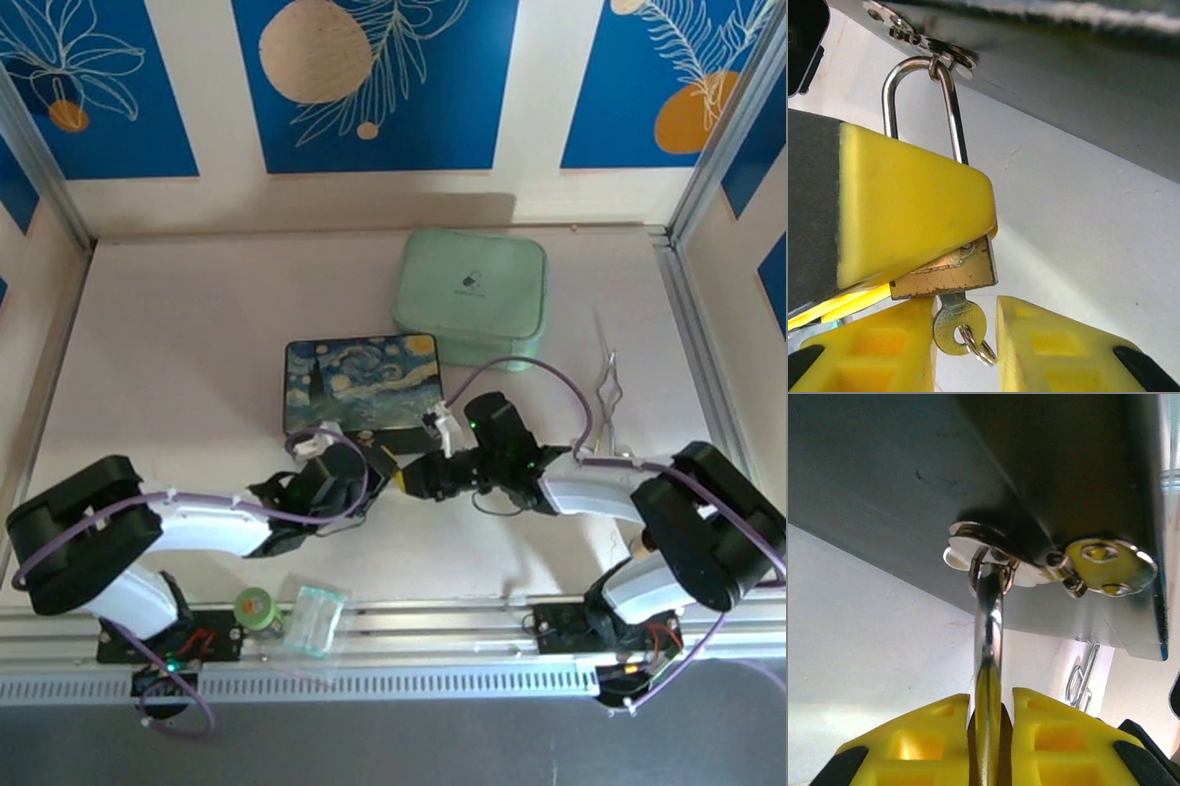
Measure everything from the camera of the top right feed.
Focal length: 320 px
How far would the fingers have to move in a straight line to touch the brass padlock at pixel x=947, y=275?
0.7 inches
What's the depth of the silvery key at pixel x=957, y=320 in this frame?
3.4 inches
